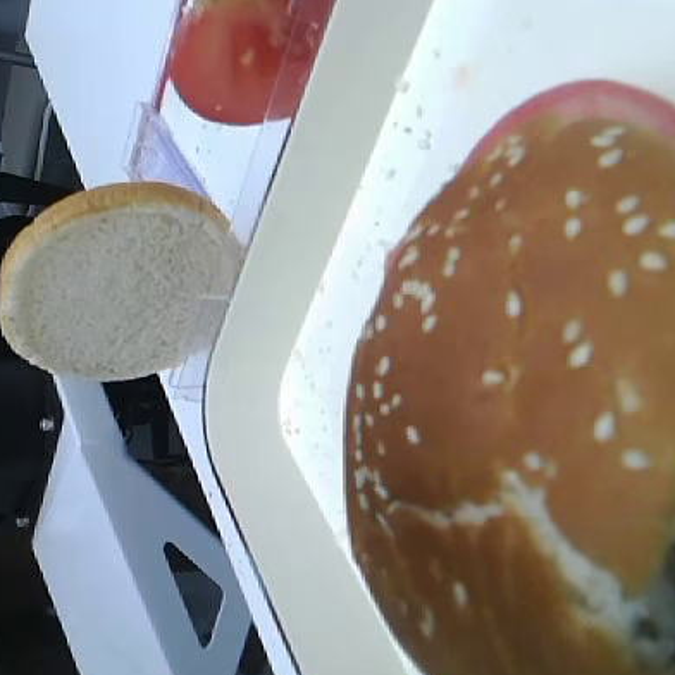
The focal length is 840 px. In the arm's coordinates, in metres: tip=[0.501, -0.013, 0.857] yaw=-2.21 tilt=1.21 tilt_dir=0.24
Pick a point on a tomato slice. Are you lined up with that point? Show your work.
Tomato slice: at (570, 102)
Spot straight below the gripper: (664, 481)
Offset right in the picture ≈ 0.012 m (measured parallel to the ground, though from here the point appears left of the landing spot)
Offset up in the picture ≈ 0.064 m
Picture right, in the arm's axes = (cos(yaw), sin(yaw)) = (cos(-2.21), sin(-2.21)) = (-0.597, -0.803)
Picture up, in the arm's axes = (-sin(yaw), cos(yaw)) = (0.803, -0.597)
Move = offset right · picture right + offset up · picture up = 0.012 · (-0.597, -0.803) + 0.064 · (0.803, -0.597) = (0.044, -0.048) m
Goal = tip + move = (0.501, -0.013) + (0.044, -0.048) = (0.545, -0.061) m
Distance to move = √(0.044² + (-0.048)²) = 0.065 m
Lined up (within 0.02 m)? 0.065 ≥ 0.02, so no
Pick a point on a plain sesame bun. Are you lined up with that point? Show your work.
Plain sesame bun: at (116, 281)
Spot straight below the gripper: (664, 481)
Offset right in the picture ≈ -0.162 m
Offset up in the picture ≈ 0.062 m
Picture right, in the arm's axes = (cos(yaw), sin(yaw)) = (cos(-2.21), sin(-2.21)) = (-0.597, -0.803)
Picture up, in the arm's axes = (-sin(yaw), cos(yaw)) = (0.803, -0.597)
Move = offset right · picture right + offset up · picture up = -0.162 · (-0.597, -0.803) + 0.062 · (0.803, -0.597) = (0.146, 0.093) m
Goal = tip + move = (0.501, -0.013) + (0.146, 0.093) = (0.647, 0.080) m
Distance to move = √(0.146² + 0.093²) = 0.173 m
Lined up (within 0.02 m)? 0.173 ≥ 0.02, so no
